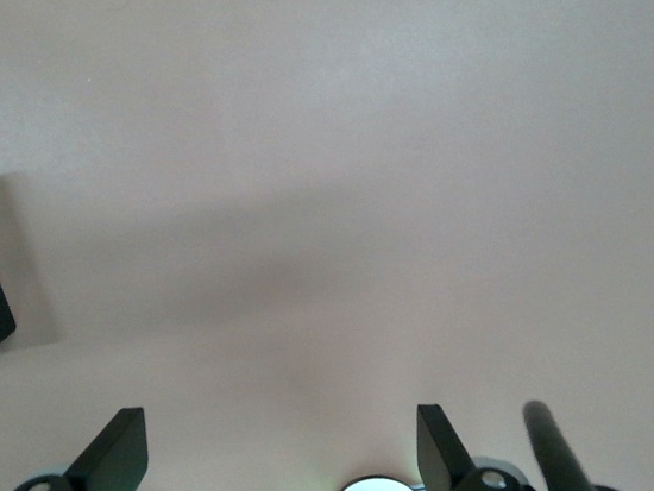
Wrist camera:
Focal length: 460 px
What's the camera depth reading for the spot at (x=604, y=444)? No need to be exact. It's 0.70 metres away.
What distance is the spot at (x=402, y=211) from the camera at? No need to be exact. 0.62 metres from the camera.
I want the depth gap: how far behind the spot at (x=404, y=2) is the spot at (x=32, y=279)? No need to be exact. 0.10 metres.
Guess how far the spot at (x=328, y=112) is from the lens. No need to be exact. That's 0.58 metres.
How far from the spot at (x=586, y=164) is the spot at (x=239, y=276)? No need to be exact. approx 0.48 metres
